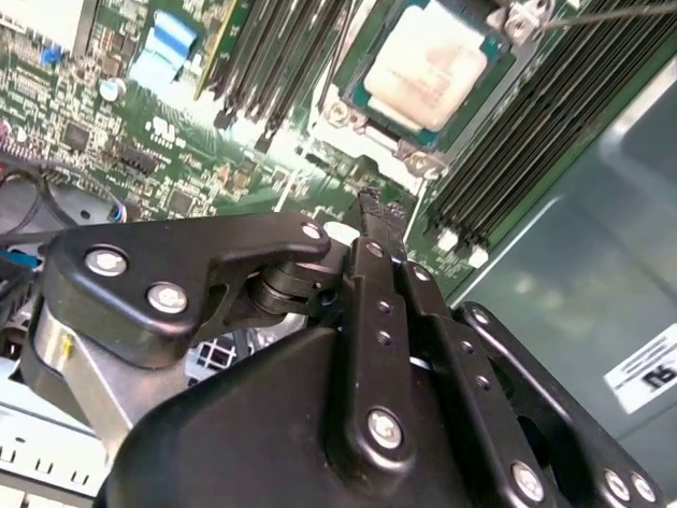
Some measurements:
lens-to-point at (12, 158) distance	8.3 inches
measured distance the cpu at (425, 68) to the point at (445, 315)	4.8 inches
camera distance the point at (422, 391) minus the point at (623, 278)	-3.0 inches
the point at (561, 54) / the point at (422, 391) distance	6.8 inches
